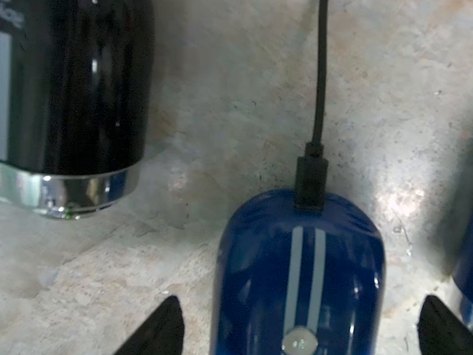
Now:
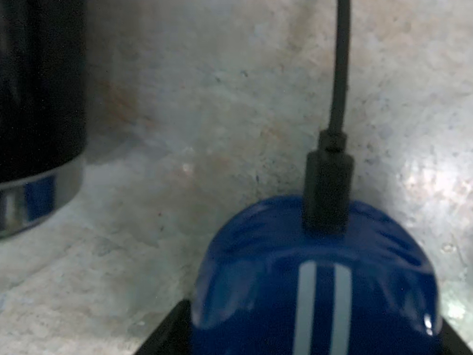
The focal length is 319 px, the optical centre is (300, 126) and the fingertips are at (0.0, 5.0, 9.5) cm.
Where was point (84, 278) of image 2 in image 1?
[124, 255]
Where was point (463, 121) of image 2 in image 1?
[404, 138]
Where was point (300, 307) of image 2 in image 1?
[292, 257]
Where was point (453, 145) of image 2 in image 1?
[398, 154]
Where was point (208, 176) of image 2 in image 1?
[225, 175]
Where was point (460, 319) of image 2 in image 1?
[408, 286]
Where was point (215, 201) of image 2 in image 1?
[229, 194]
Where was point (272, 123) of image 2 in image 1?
[272, 137]
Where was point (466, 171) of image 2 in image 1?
[407, 173]
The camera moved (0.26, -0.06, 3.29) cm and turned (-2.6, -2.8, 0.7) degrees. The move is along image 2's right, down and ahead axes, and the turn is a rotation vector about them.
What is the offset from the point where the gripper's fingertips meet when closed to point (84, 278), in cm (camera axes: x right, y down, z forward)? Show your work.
Match in image 1: (124, 255)
Lens distortion: small
Without the rotation = (124, 255) rotated by (2.6, 2.8, -0.7) degrees = (148, 237)
Shift in x = 148 - 84 = 64 px
Pixels from centre = 148 - 300 = -152 px
Depth = (focal length * move right - pixels from centre * move ahead) / shift = (319 * 0.26 - (-152) * 3.29) / 64 = (82.94 - (-500.08)) / 64 = 583.02 / 64 = 9.1 cm
Right of the camera ~ -6.2 cm
Down from the camera ~ 4.1 cm
Offset = (right, down, depth) - fingertips = (-6.2, 4.1, 9.1) - (0.0, 5.0, 9.5) = (-6.2, -0.9, -0.4) cm
Between the fingers? no
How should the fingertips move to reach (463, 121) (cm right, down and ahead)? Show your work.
Match in image 1: (404, 138)
Lens distortion: small
Without the rotation = (404, 138) rotated by (2.6, 2.8, -0.7) degrees = (422, 122)
Shift in x = 422 - 463 = -41 px
Pixels from centre = 422 - 300 = 122 px
Depth = (focal length * move right - pixels from centre * move ahead) / shift = (319 * 0.26 - 122 * 3.29) / (-41) = (82.94 - 401.38) / (-41) = -318.44 / (-41) = 7.8 cm
Right of the camera = (x - centre x) * depth / focal length = (463 - 300) * 7.8 / 319 = 4.0 cm
Down from the camera = (y - centre y) * depth / focal length = (121 - 126) * 7.8 / 319 = -0.1 cm
Offset = (right, down, depth) - fingertips = (4.0, -0.1, 7.8) - (0.0, 5.0, 9.5) = (4.0, -5.1, -1.7) cm
Between the fingers? no
